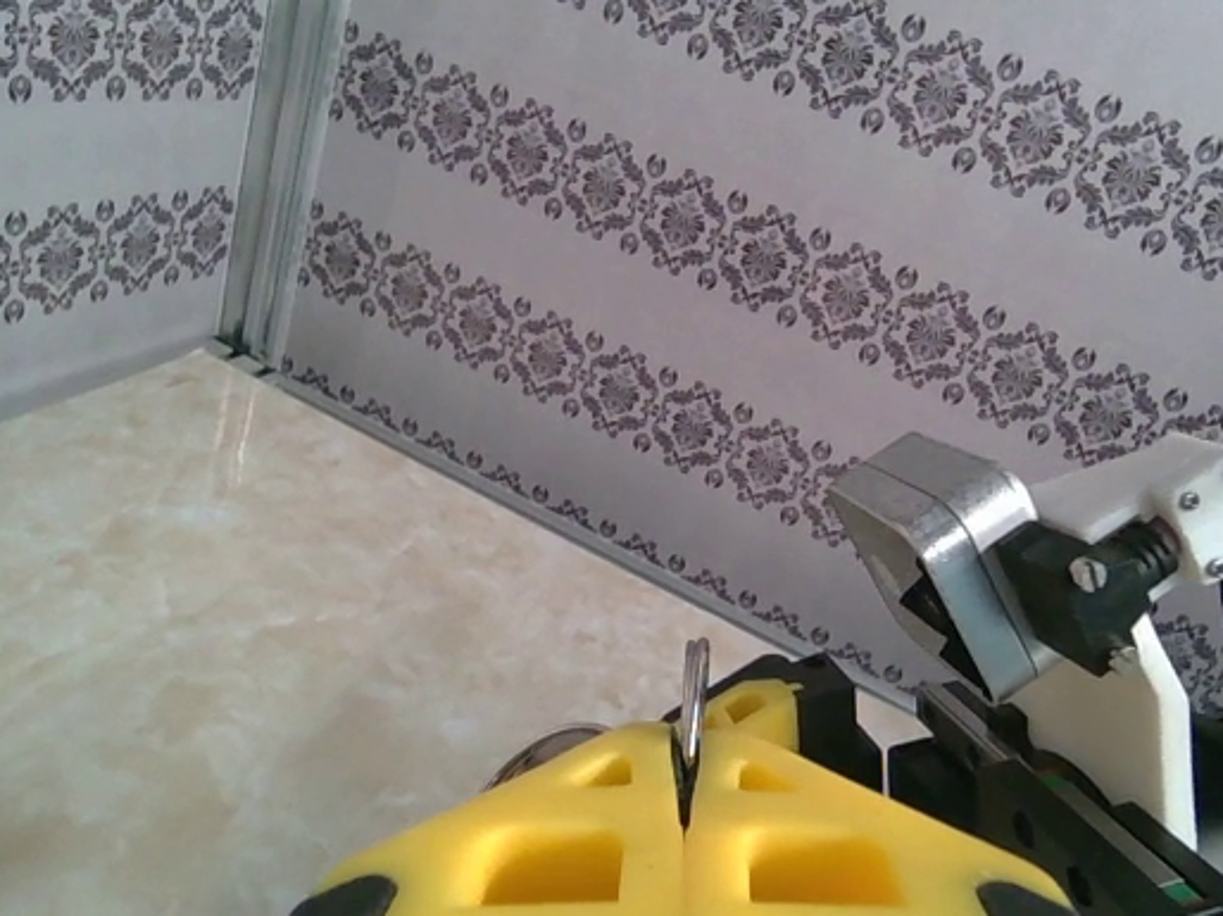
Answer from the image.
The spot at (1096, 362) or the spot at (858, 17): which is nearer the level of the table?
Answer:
The spot at (1096, 362).
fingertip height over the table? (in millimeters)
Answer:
284 millimetres.
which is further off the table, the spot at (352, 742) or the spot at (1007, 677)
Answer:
The spot at (1007, 677).
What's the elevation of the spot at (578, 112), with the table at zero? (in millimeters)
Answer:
242 millimetres.
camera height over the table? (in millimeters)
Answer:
353 millimetres.
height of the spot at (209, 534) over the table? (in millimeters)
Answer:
0 millimetres.
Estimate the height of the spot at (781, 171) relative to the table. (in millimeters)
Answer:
259 millimetres.
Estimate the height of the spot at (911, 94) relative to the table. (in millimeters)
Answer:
331 millimetres.
